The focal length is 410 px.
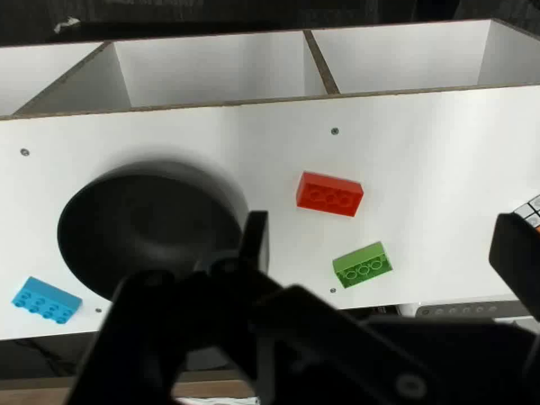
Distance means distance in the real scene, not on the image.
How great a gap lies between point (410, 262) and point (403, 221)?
66mm

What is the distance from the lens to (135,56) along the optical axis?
65.9 cm

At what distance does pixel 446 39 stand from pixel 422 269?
0.39 m

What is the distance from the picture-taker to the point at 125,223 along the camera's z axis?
45.7 centimetres

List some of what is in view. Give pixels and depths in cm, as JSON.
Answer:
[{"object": "green brick", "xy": [361, 264], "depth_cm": 48.8}, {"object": "red-orange brick", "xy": [329, 193], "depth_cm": 42.5}]

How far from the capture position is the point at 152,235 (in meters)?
0.47

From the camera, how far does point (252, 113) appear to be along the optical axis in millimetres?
398

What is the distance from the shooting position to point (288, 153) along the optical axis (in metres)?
0.42

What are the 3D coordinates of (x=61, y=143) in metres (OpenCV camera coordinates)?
(-0.198, -0.057, 0.413)

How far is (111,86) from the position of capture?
61.3cm

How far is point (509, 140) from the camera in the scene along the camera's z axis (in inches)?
16.19

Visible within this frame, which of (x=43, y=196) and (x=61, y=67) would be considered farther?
(x=61, y=67)

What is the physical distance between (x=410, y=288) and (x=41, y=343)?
165.5 cm

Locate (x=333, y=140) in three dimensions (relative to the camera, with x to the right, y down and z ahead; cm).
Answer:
(6.4, -6.3, 41.4)

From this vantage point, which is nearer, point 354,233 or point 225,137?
point 225,137

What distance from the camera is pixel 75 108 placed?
494 mm

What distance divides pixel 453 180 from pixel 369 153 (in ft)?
0.34
